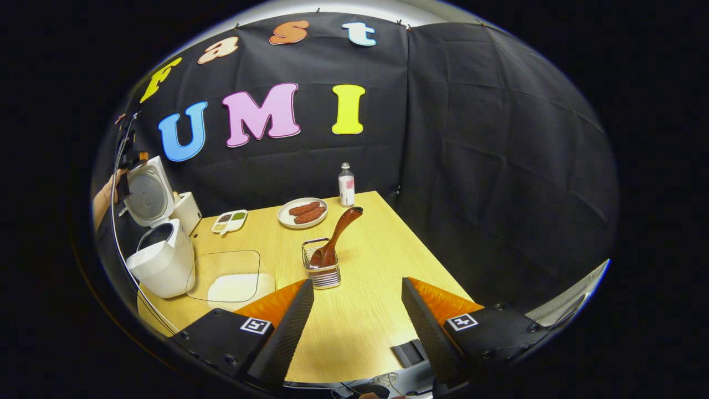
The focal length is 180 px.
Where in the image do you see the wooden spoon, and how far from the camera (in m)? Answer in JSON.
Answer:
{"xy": [338, 235], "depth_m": 0.365}

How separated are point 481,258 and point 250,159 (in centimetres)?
120.3

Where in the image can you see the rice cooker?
(163, 260)

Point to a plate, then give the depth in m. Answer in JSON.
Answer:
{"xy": [286, 215], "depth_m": 0.671}

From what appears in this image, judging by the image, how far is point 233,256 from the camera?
0.360 m

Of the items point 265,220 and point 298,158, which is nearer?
point 265,220

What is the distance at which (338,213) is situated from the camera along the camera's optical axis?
0.691 meters

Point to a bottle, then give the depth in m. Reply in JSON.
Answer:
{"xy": [347, 186], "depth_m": 0.671}

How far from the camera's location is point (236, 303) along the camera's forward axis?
211mm

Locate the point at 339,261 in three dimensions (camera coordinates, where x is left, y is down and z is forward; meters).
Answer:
(0.037, 0.174, 0.454)

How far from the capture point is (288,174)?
0.820m

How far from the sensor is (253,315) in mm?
72

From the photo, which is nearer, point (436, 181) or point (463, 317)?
point (463, 317)

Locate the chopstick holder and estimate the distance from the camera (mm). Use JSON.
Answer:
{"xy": [322, 266], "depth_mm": 355}

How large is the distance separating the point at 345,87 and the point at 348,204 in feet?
2.106

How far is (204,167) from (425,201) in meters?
1.174

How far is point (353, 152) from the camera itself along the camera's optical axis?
0.872 metres

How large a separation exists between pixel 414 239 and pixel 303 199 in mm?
484

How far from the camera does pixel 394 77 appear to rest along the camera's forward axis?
71.5cm

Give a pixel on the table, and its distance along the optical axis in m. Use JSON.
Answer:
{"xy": [365, 310], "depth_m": 0.311}

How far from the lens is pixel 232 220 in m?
0.637

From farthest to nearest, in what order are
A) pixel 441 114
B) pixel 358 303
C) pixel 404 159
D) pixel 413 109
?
pixel 404 159 > pixel 413 109 > pixel 441 114 > pixel 358 303

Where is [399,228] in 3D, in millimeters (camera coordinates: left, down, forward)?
(-152, 93, 572)
